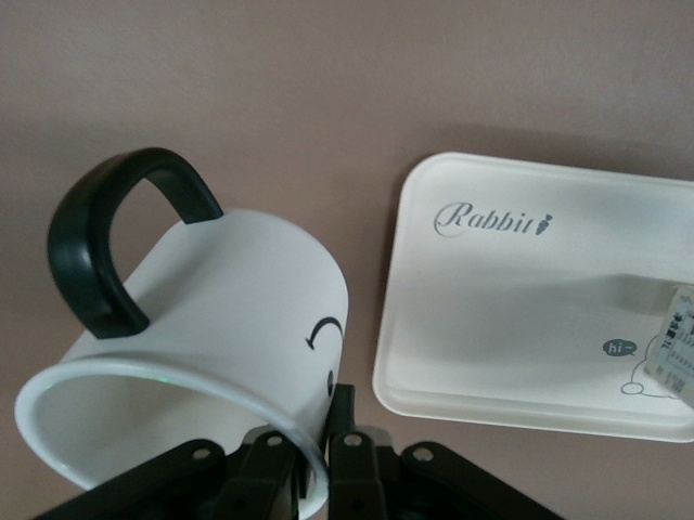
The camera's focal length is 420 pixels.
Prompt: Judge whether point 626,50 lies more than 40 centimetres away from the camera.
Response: No

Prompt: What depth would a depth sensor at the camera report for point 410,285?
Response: 33 centimetres

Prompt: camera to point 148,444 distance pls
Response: 16 centimetres

